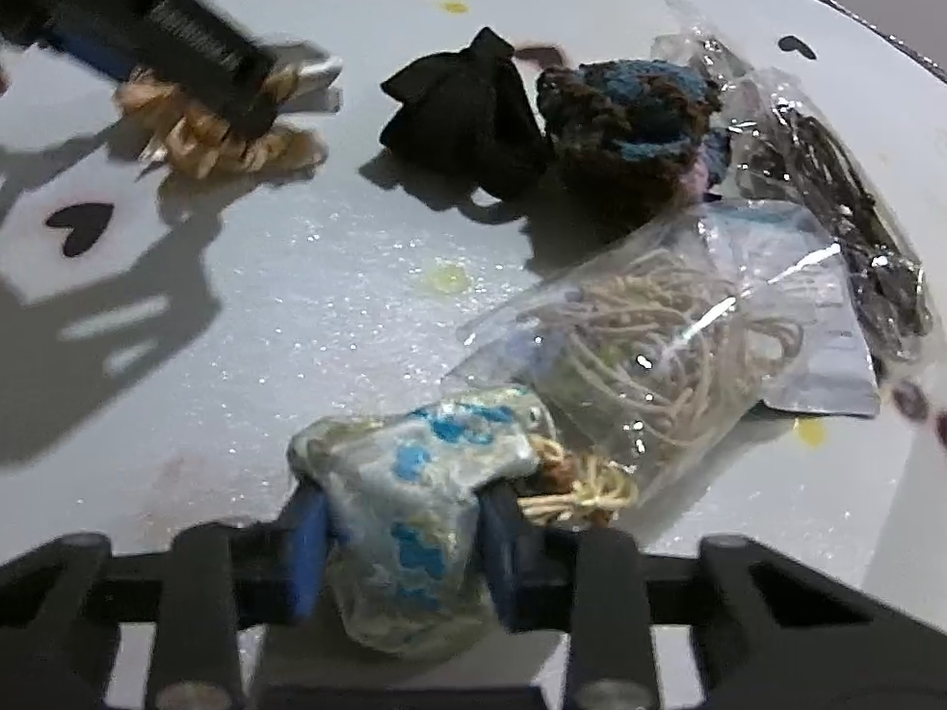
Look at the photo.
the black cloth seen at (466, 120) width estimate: 6 cm.
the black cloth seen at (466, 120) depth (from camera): 27 cm.
